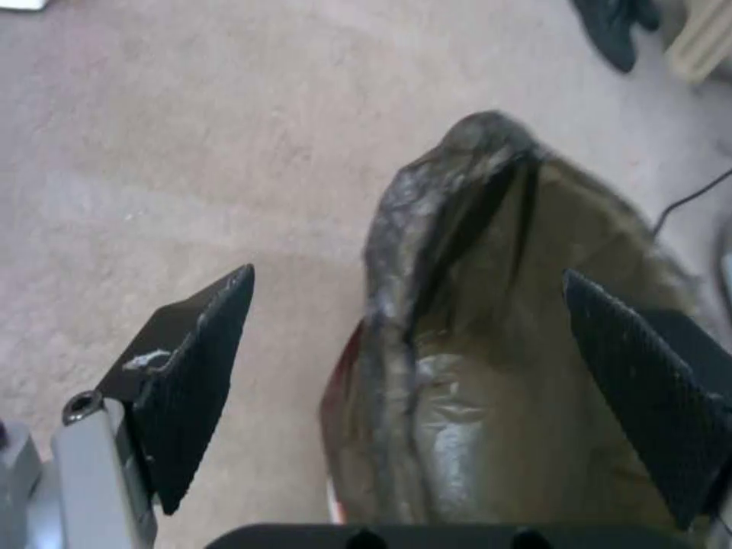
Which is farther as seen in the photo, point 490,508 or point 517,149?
point 490,508

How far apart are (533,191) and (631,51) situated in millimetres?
940

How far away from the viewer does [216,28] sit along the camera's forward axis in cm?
52.3

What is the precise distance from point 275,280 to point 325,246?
0.07 metres

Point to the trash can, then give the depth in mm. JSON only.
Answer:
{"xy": [457, 365], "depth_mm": 359}

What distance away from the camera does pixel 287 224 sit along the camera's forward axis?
443mm

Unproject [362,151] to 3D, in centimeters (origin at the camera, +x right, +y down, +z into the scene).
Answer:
(-0.4, -13.4, 52.6)

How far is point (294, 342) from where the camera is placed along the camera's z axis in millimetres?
390

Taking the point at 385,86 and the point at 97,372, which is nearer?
the point at 97,372

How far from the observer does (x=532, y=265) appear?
11.53 inches

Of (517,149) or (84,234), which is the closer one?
(517,149)

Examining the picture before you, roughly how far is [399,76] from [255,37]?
227mm

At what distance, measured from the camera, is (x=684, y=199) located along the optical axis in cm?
74.6

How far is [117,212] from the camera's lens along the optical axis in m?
0.38

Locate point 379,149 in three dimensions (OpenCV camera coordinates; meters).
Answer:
(0.019, -0.138, 0.536)

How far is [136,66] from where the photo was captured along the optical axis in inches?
17.94

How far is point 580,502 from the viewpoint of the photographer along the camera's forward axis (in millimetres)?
311

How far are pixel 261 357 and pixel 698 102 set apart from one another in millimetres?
1205
